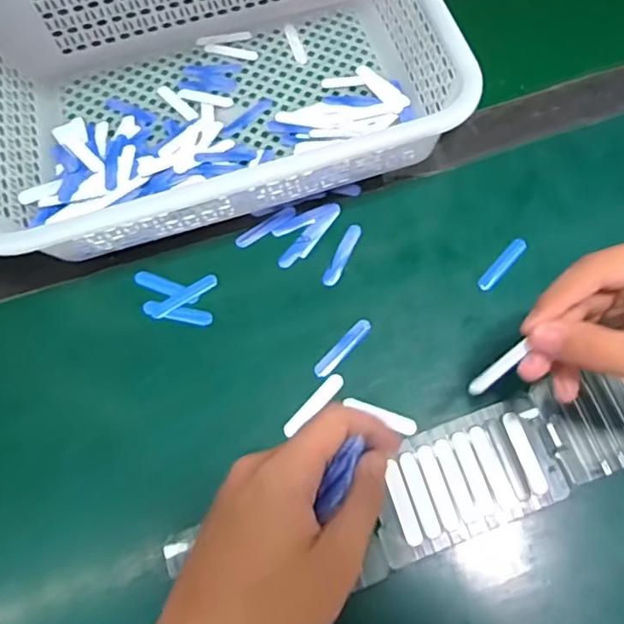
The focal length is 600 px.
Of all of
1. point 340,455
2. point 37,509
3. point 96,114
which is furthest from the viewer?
point 96,114

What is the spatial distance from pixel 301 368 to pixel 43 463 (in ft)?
0.598

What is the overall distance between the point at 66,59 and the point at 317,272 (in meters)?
0.309

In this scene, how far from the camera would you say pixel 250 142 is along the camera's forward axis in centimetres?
49.3

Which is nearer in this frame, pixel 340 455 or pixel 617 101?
pixel 340 455

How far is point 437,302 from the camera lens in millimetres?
431

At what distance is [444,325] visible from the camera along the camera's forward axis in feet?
1.395

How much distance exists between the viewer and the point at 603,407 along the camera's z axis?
0.383 meters

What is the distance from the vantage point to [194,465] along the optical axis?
423 millimetres

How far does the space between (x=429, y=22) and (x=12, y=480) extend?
438 mm

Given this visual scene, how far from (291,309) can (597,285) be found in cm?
22.5

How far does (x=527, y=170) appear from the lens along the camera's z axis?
45.8cm

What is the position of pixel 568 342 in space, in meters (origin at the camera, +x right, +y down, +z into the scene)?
(0.123, 0.014, 0.280)

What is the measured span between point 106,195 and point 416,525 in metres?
0.328

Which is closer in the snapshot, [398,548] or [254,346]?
[398,548]

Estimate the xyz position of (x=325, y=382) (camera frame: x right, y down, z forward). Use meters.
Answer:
(0.010, 0.046, 0.417)

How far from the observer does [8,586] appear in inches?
16.02

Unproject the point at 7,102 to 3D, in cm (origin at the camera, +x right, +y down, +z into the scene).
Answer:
(-23.7, -16.6, 48.8)

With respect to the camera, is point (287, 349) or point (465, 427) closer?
point (465, 427)

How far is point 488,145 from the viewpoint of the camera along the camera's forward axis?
0.481 m

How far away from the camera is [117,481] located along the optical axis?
1.390ft

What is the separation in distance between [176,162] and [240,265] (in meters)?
0.106

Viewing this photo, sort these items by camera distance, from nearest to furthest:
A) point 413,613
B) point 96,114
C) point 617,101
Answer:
point 413,613 → point 617,101 → point 96,114
